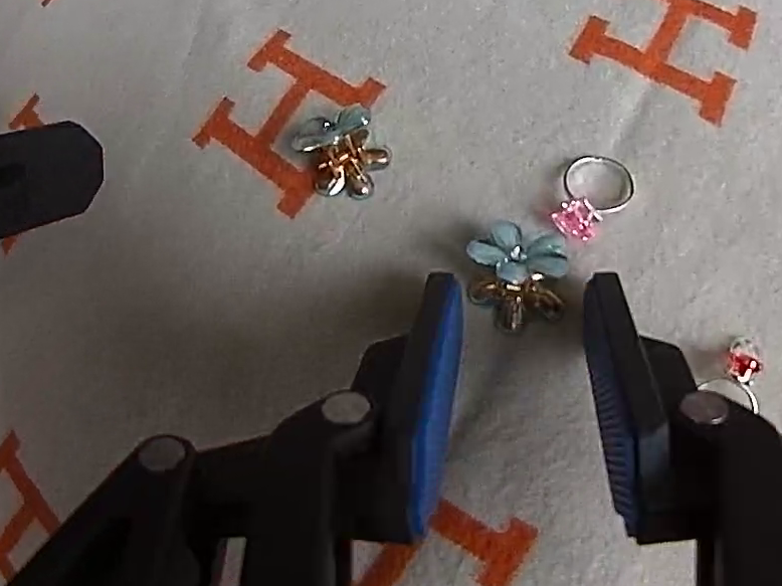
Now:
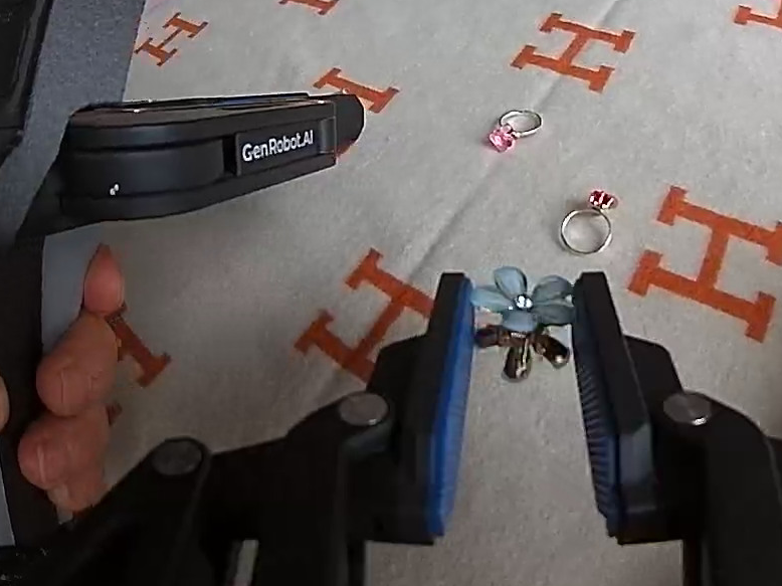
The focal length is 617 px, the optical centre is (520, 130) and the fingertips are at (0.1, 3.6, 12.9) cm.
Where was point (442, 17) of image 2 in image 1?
out of view
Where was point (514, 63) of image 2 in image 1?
[574, 51]
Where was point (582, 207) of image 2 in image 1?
[711, 365]
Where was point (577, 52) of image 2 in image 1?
[673, 40]
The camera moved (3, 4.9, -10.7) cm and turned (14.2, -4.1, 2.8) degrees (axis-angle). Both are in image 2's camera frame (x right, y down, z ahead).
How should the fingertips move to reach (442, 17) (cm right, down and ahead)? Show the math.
Match in image 1: out of view, so can't triangulate
Estimated depth ≈ 31.1 cm
Right of the camera = (x − centre x) × depth / focal length = (442 − 520) × 31.1 / 617 = -3.9 cm
Down from the camera = (y − centre y) × depth / focal length = (17 − 130) × 31.1 / 617 = -5.7 cm
Offset = (right, down, depth) − fingertips = (-3.9, -5.7, 31.1) − (0.1, 3.6, 12.9) = (-4.0, -9.3, 18.2) cm
Would closing now pinch that exact spot? no
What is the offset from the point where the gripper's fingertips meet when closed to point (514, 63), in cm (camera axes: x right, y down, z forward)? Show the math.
Match in image 1: (574, 51)
Lens distortion: small
With the camera's turn undone = (574, 51) rotated by (-14.2, 4.1, -2.8) degrees = (619, 201)
Disparity in y = 201 − 63 = 138 px
Pixels from centre = 201 − 130 = 71 px
Depth = (focal length × move down − pixels from centre × move ahead) / disparity = (617 × 4.9 − 71 × (-10.7)) / 138 = (3023.3 − (-759.7)) / 138 = 3783 / 138 = 27.4 cm
Right of the camera = (x − centre x) × depth / focal length = (514 − 520) × 27.4 / 617 = -0.3 cm
Down from the camera = (y − centre y) × depth / focal length = (63 − 130) × 27.4 / 617 = -3.0 cm
Offset = (right, down, depth) − fingertips = (-0.3, -3.0, 27.4) − (0.1, 3.6, 12.9) = (-0.4, -6.6, 14.5) cm
Would closing now pinch that exact spot? no
